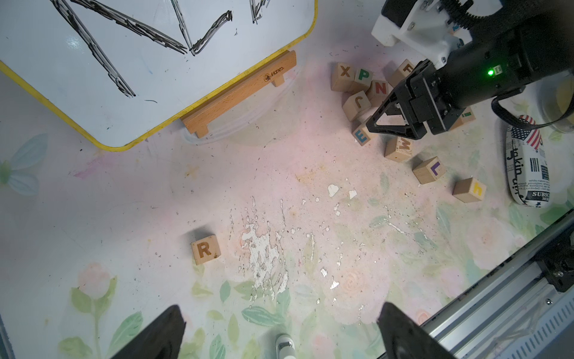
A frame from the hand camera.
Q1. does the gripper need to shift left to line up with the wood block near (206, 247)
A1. Yes.

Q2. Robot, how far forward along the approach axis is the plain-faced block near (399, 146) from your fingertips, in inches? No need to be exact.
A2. 10 in.

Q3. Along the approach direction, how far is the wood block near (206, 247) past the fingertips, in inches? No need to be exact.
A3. 6 in.

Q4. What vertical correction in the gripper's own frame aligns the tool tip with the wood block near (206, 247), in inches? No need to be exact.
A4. Down 4 in.

